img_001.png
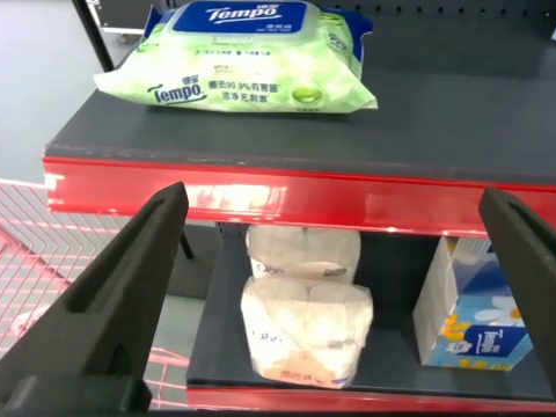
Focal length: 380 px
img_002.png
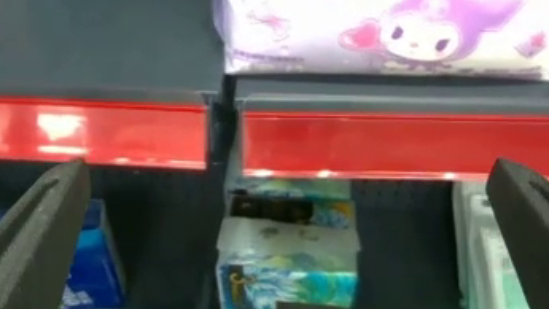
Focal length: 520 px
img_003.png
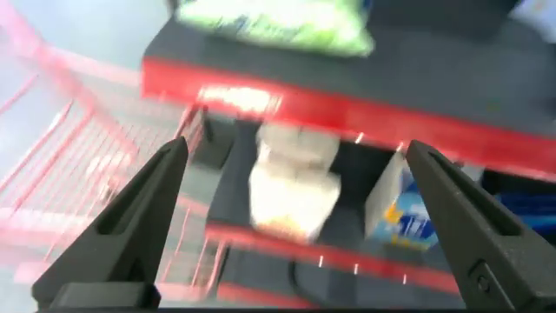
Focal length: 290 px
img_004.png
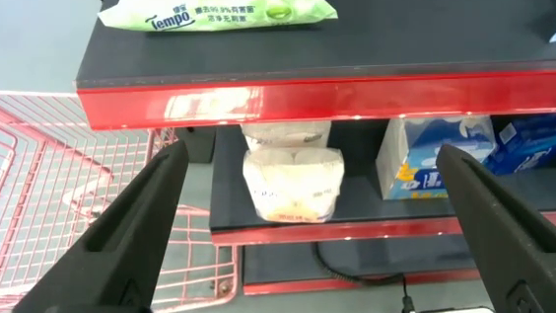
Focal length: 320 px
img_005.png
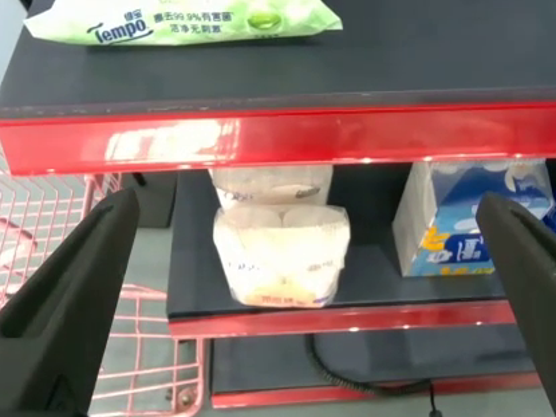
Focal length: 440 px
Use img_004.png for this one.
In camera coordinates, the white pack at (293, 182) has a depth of 51 centimetres.
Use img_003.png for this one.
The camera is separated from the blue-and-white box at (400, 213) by 52 centimetres.
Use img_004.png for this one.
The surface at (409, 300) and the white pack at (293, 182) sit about 59 centimetres from each other.
